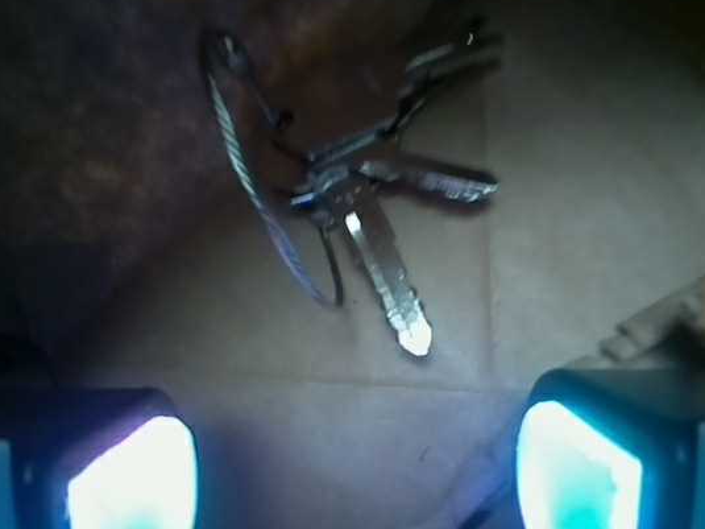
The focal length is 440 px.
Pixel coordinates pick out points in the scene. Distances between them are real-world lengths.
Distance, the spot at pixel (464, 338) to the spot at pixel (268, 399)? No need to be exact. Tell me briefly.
I'd say 4 centimeters.
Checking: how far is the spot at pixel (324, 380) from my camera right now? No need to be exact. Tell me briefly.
Looks like 9 centimeters.
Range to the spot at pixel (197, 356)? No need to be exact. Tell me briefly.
Estimated at 10 centimeters.
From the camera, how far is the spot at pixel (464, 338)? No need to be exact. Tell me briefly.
Depth: 8 centimeters.
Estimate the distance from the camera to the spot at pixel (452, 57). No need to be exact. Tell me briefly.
About 10 centimeters.
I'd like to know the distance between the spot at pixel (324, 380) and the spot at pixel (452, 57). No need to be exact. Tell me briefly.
Straight line: 8 centimeters.
